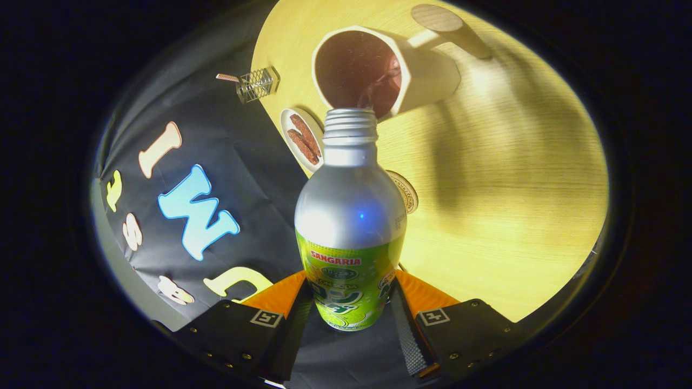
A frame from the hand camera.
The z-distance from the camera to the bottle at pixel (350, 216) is 3.0in.
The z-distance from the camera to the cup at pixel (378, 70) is 5.1in.
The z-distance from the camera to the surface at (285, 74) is 10.9in.
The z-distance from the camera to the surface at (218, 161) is 20.3in.
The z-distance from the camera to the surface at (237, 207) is 22.0in.
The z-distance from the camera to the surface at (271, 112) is 18.7in.
